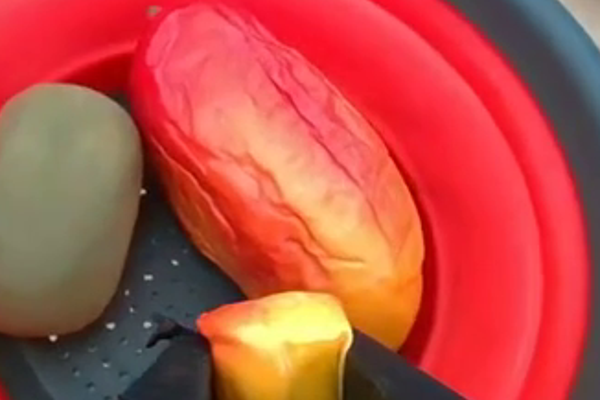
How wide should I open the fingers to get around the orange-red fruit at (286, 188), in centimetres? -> 6.0 cm
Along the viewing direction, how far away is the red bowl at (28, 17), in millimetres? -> 172 mm
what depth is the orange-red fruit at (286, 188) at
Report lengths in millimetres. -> 152 mm
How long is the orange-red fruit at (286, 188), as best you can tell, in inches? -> 4.2 in
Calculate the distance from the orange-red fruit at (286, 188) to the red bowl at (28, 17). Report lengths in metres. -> 0.091 m
